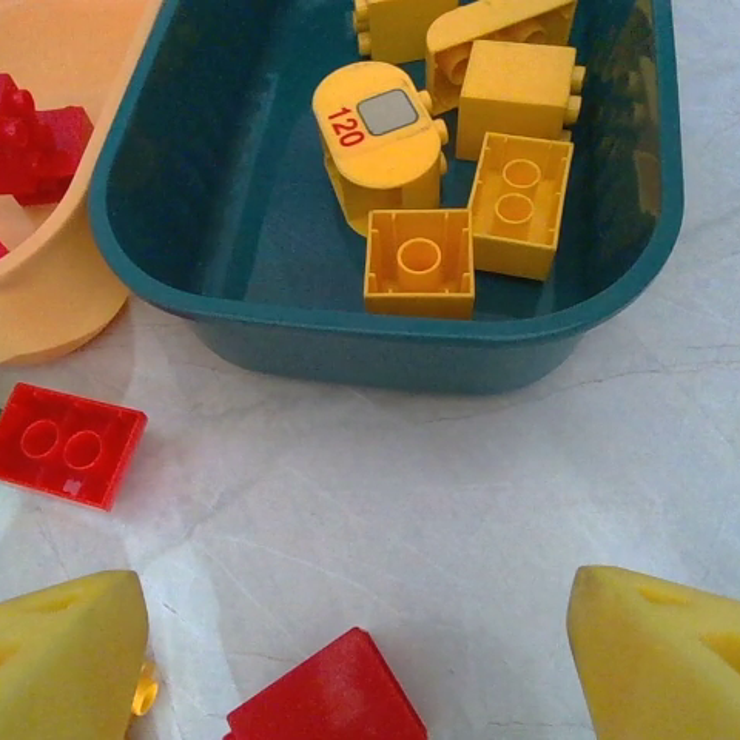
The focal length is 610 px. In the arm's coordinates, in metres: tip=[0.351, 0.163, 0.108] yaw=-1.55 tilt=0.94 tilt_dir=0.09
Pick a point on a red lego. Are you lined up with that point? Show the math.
Red lego: at (330, 706)
Spot straight below the gripper: (385, 641)
Offset right in the picture ≈ -0.011 m
Offset up in the picture ≈ -0.016 m
Picture right, in the arm's axes = (cos(yaw), sin(yaw)) = (cos(-1.55), sin(-1.55)) = (0.021, -1.000)
Picture up, in the arm's axes = (-sin(yaw), cos(yaw)) = (1.000, 0.021)
Move = offset right × picture right + offset up × picture up = -0.011 × (0.021, -1.000) + (-0.016) × (1.000, 0.021) = (-0.016, 0.011) m
New position = tip + move = (0.351, 0.163) + (-0.016, 0.011) = (0.335, 0.174) m
Distance to move = √((-0.016)² + 0.011²) = 0.019 m
Lined up (within 0.02 m)? 0.019 < 0.02, so yes
